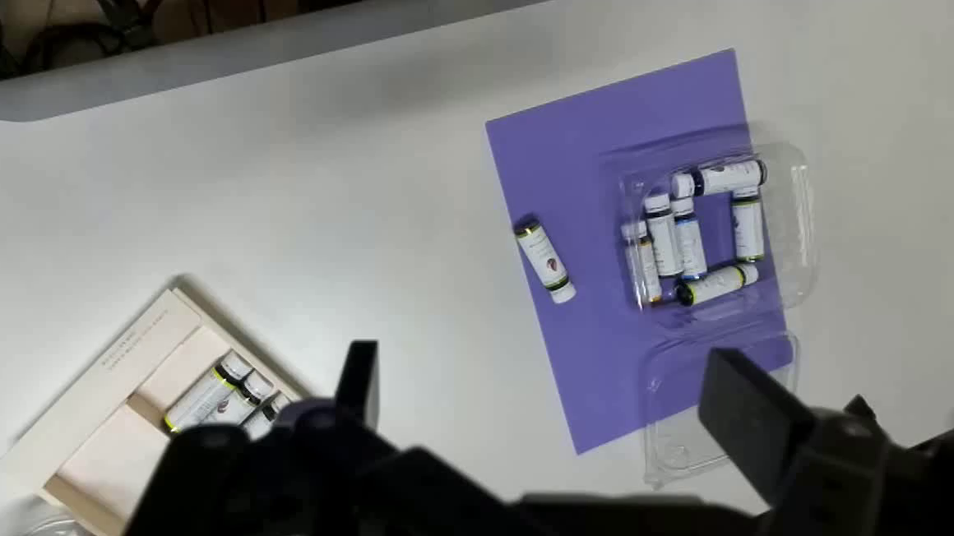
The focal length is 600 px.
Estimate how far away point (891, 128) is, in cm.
62.5
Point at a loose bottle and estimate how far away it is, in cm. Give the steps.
Pixel: (544, 258)
Opposite edges: (521, 219), (566, 301)
Apparent size = √((566 - 521)² + (301 - 219)²) = 94 px
Real size ≈ 8.6 cm
Depth = focal length · real size / apparent size = 600 · 8.6 / 94 = 54.9 cm
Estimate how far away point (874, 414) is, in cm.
67.2
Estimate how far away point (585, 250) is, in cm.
56.2
